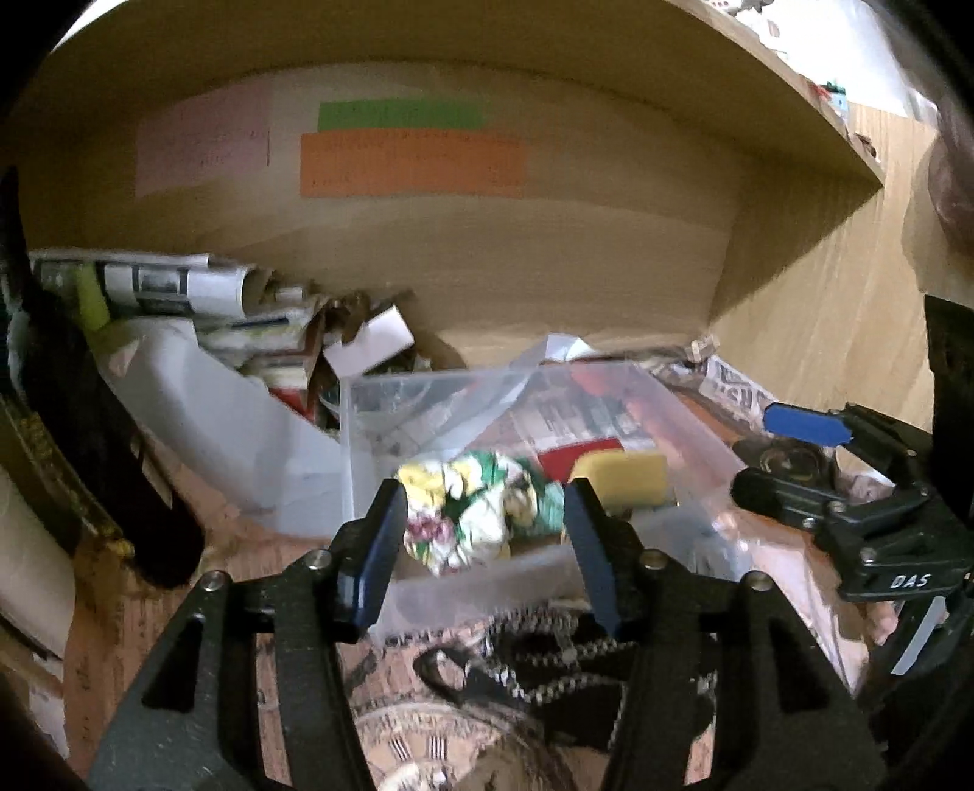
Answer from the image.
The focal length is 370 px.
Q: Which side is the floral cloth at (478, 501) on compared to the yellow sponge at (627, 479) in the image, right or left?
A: Left
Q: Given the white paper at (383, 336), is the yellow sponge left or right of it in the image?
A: Right
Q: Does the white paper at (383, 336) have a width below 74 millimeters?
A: Yes
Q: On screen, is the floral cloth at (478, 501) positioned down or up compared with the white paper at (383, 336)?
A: Down
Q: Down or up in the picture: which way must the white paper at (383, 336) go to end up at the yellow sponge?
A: Down
